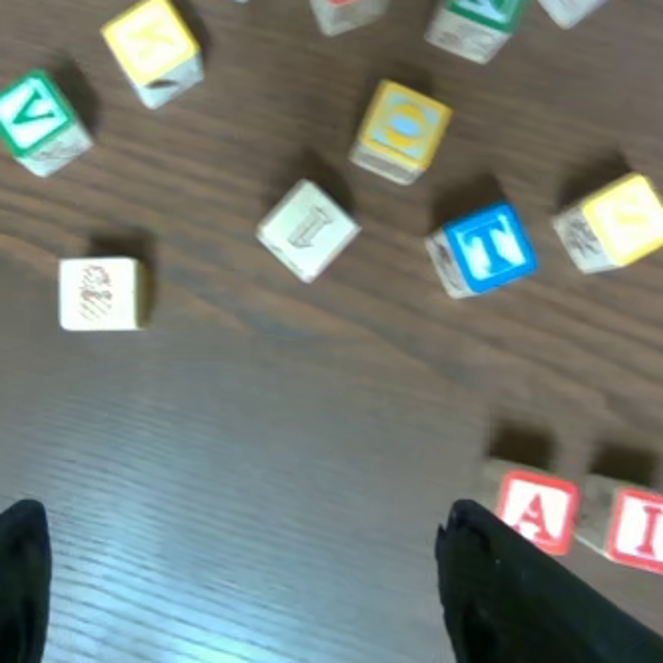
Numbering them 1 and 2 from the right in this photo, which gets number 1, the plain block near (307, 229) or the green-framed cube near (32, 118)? the plain block
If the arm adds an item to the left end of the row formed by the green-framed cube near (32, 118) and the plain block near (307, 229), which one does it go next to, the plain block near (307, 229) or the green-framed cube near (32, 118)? the green-framed cube
